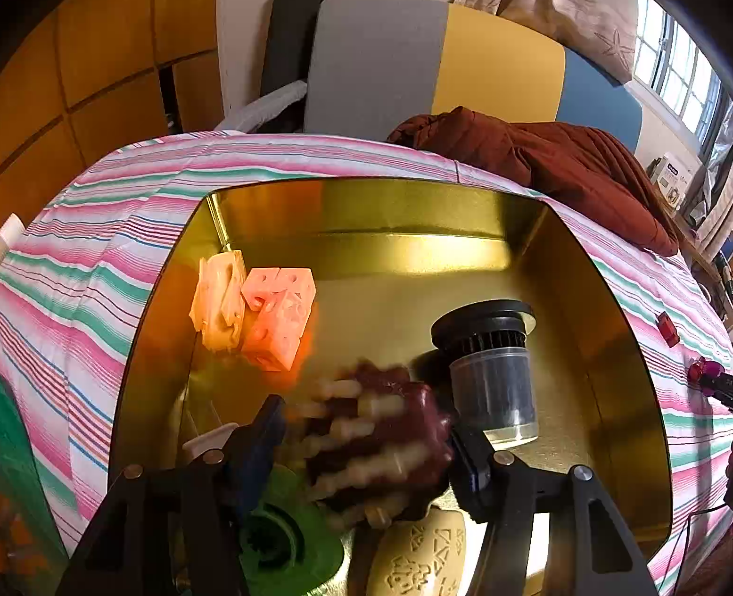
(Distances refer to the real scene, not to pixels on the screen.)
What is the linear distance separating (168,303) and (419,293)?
0.157 m

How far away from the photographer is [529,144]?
13.69 inches

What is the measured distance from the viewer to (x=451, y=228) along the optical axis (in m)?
0.233

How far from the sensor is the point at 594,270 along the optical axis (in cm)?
15.9

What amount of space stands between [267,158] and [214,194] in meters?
0.164

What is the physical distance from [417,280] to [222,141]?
14.51 inches

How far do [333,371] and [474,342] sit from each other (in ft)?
0.254

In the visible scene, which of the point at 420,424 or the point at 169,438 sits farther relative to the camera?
the point at 169,438

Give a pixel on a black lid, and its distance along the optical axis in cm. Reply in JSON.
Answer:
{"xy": [483, 316], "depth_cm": 12.4}

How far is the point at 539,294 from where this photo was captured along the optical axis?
0.693ft

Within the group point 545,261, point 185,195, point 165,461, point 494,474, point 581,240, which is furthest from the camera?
point 581,240

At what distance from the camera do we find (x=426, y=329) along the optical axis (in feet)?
0.589

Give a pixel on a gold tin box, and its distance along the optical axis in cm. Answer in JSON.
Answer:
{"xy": [600, 333], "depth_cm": 15.4}

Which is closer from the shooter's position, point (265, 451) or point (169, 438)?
point (265, 451)

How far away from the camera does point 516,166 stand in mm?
340

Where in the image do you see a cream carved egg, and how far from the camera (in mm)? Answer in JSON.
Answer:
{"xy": [421, 564], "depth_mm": 75}

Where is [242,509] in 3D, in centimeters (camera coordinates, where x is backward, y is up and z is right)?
(-5.5, -5.4, -3.2)

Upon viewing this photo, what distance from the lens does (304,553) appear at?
6.7 cm

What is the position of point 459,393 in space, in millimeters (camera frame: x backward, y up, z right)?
(-125, -44, 44)

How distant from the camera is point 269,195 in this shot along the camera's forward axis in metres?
0.190

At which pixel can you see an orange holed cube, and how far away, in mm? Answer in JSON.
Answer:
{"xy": [282, 318], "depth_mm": 146}
